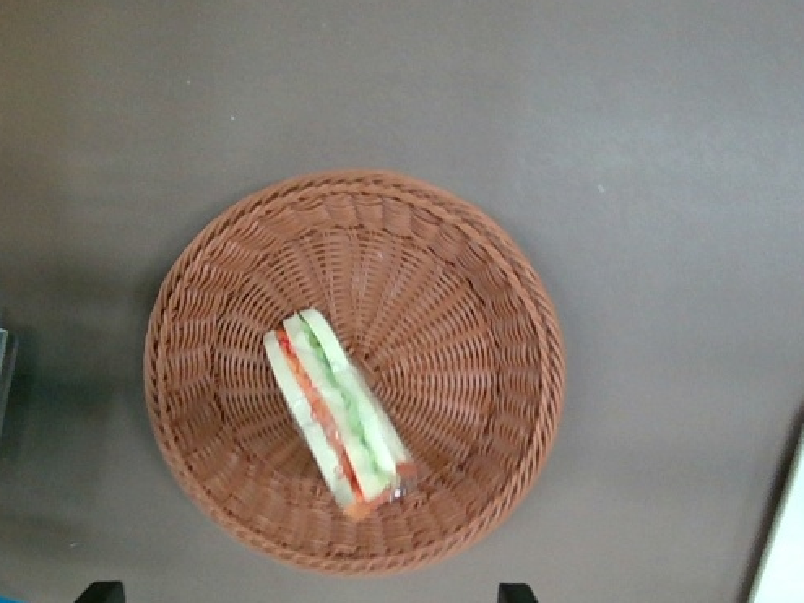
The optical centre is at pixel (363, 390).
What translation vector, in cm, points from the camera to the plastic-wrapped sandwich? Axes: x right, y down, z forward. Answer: (-1.7, 1.5, 41.2)
